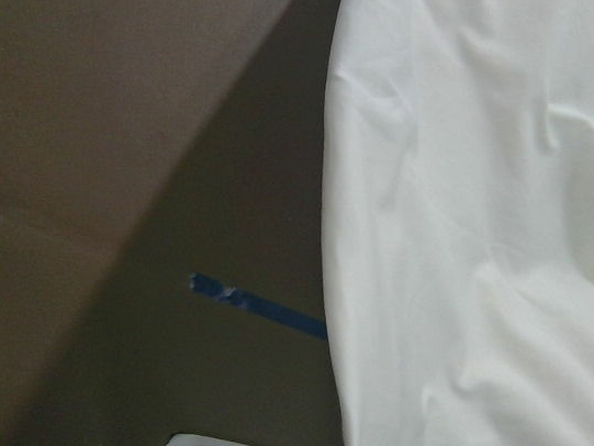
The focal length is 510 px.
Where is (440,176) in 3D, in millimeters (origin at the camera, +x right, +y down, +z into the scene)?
(84, -27, 294)

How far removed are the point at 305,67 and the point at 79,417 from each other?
20.9 cm

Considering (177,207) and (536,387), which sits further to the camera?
(536,387)

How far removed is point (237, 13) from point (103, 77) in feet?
0.23

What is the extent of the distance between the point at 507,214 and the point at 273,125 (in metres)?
0.16

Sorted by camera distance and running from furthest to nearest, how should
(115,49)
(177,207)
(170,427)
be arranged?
(170,427) → (177,207) → (115,49)

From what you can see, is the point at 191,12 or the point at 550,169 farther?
the point at 550,169

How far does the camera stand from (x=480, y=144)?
305 mm

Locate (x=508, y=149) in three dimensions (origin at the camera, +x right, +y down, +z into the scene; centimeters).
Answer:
(13.2, -4.5, 31.2)

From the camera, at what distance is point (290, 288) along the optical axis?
285 millimetres

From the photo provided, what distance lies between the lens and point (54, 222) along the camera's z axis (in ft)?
0.79

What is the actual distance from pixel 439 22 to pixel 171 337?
0.736 feet

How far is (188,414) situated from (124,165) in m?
0.14

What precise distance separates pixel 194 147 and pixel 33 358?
0.12 meters

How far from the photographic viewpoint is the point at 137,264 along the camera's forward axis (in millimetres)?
256

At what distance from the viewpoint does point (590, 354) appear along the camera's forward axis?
0.33m

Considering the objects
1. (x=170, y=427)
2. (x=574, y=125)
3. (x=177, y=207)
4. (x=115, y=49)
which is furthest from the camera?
(x=574, y=125)

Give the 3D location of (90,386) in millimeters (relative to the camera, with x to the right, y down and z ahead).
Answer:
(-101, 80, 256)

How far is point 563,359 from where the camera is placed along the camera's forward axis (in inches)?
12.46

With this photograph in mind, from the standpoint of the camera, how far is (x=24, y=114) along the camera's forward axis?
0.23 metres

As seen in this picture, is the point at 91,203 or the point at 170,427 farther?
the point at 170,427

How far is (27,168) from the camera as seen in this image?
0.23 metres

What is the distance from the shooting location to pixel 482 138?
0.30 metres
